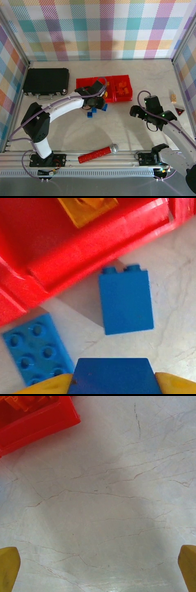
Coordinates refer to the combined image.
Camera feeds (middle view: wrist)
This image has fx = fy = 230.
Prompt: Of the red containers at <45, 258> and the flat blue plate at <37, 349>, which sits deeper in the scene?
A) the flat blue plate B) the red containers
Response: A)

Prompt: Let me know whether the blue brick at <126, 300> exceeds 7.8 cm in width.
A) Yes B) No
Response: B)

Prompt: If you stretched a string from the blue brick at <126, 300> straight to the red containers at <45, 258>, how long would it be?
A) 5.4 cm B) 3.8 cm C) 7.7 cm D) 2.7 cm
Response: A)

